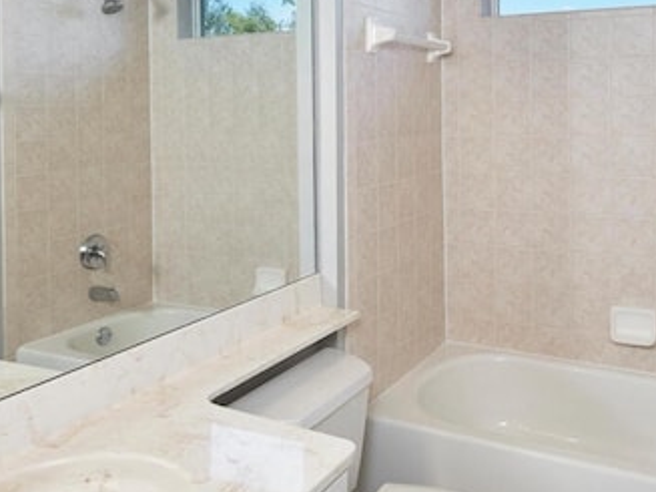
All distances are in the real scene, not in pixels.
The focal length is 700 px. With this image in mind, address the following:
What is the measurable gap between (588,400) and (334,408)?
1254 mm

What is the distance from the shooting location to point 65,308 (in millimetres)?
1433

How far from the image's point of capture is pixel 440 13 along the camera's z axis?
2.72 m

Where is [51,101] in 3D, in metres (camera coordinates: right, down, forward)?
(-0.52, -0.28, 1.40)

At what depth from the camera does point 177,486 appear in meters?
1.09

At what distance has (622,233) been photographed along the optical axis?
2493 mm

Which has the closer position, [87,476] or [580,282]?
[87,476]

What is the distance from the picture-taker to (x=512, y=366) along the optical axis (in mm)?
2687

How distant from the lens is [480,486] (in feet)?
6.69

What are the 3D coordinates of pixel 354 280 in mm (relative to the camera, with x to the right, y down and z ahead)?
(86, 106, 2179)

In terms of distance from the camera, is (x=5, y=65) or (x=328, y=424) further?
(x=328, y=424)

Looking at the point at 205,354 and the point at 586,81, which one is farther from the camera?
the point at 586,81

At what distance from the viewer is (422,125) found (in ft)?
8.52

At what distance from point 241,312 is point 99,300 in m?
0.40

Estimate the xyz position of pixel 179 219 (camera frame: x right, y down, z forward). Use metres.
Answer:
(-0.35, -0.06, 1.75)

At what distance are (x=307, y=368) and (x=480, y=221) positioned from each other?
1155mm

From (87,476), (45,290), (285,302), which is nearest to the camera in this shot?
(87,476)

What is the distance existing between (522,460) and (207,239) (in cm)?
108

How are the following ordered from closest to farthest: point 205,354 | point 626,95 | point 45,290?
point 45,290 → point 205,354 → point 626,95

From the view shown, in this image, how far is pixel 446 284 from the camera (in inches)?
113

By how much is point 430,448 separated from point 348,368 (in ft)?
1.41

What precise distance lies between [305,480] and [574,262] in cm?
181

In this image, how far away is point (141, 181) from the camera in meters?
1.64
